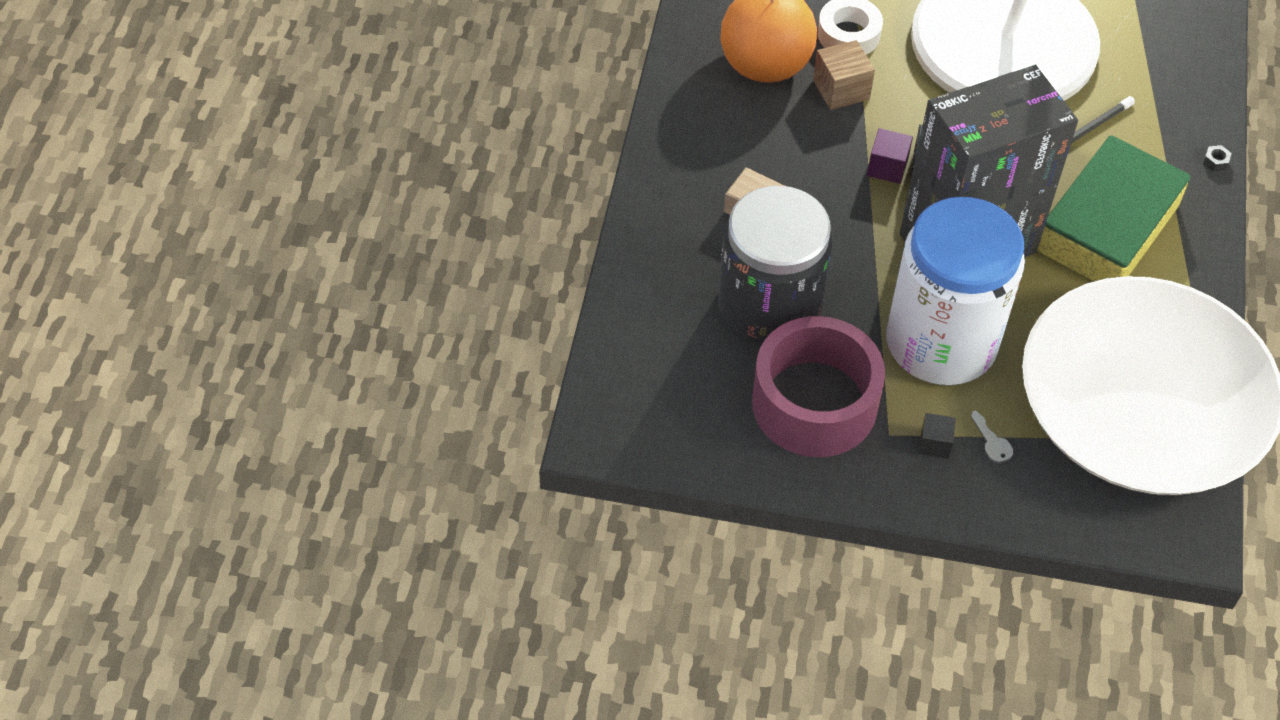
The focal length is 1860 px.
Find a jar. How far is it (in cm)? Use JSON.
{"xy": [773, 260], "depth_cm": 137.4}
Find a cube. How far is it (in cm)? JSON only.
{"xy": [843, 74], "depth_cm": 156.9}
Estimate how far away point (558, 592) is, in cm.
222.2
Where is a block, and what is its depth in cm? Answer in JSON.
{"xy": [937, 435], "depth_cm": 138.7}
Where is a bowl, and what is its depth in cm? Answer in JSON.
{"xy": [1152, 385], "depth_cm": 143.8}
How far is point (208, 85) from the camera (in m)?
2.665
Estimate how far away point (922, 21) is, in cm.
163.2
